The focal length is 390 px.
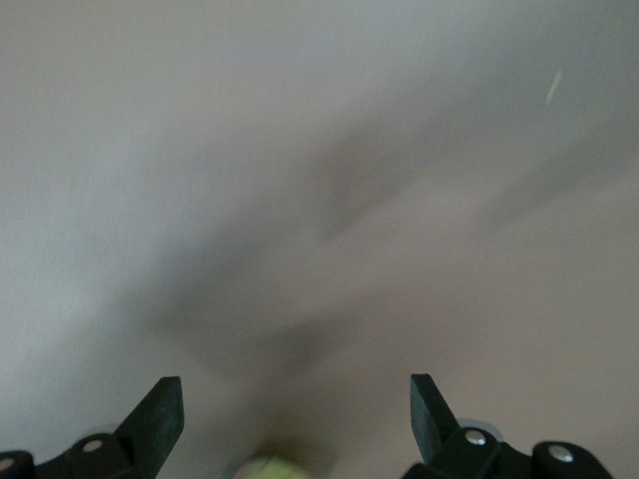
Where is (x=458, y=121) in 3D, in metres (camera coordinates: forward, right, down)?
(0.214, 0.076, -0.067)

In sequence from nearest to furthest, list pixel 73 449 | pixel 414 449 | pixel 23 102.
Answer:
1. pixel 73 449
2. pixel 23 102
3. pixel 414 449

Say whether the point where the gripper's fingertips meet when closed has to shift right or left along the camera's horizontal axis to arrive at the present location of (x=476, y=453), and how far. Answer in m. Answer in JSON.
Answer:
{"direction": "right", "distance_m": 0.050}

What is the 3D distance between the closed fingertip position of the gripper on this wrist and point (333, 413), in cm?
16.0

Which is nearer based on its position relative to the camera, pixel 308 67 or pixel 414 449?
pixel 308 67

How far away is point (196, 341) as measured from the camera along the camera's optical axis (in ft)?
0.911

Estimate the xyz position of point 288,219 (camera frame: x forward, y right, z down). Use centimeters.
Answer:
(23.9, -2.1, -1.4)

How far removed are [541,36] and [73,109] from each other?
256mm

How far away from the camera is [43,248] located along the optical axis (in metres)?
0.250

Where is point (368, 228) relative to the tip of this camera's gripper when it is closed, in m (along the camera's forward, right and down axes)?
(0.076, 0.040, -0.068)

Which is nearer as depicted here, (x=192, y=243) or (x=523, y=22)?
(x=523, y=22)

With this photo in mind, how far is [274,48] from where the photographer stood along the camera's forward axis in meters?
0.201

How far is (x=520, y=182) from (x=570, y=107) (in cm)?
4.6

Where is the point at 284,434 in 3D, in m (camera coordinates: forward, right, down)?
(0.312, -0.031, 0.157)

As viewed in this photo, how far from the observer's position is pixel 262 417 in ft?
1.003

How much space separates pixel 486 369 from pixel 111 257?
0.898 ft

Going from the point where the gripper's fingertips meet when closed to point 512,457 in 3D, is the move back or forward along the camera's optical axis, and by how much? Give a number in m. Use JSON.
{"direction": "back", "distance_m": 0.062}

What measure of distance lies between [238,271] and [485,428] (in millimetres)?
230

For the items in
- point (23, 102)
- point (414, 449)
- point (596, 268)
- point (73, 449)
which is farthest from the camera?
point (414, 449)

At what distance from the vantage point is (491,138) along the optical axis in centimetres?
21.7

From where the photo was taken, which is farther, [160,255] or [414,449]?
[414,449]

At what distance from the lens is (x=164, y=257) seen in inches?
9.91

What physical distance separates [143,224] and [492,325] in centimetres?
24.2

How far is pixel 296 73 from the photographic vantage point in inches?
8.11

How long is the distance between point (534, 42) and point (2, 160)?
0.306 meters

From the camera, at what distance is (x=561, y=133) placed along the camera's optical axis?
0.704 ft

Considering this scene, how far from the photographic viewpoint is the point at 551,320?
26.3 cm
